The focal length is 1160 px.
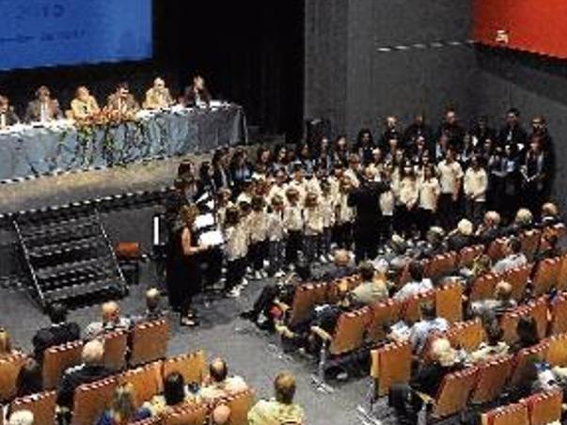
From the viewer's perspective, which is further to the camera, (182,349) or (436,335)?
(182,349)

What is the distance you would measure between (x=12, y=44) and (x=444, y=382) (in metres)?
9.33

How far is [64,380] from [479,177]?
23.8 ft

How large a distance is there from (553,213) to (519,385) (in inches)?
154

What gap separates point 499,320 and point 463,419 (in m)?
0.95

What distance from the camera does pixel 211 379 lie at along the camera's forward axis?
916 cm

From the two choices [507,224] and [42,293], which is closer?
[42,293]

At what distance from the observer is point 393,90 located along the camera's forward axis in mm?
16796

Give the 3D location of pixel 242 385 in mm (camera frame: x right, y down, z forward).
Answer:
(-320, 1335, 8950)

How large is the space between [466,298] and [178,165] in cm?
574

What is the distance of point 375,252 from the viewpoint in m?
14.2

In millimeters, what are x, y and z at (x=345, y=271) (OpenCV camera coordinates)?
(631, 599, 11841)

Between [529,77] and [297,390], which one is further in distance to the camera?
[529,77]

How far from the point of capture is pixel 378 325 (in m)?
10.8

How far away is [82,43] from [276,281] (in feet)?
17.6

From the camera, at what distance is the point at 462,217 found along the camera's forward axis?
51.1 feet

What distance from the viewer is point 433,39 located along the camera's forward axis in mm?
16934

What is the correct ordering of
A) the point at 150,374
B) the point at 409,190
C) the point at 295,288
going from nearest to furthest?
1. the point at 150,374
2. the point at 295,288
3. the point at 409,190

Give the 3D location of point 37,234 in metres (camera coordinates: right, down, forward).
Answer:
(-2.91, 0.26, 13.60)

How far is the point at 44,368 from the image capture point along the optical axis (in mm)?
9728

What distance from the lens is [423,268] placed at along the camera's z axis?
1181 cm

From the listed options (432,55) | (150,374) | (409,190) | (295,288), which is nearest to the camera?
(150,374)

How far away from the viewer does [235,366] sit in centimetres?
1138
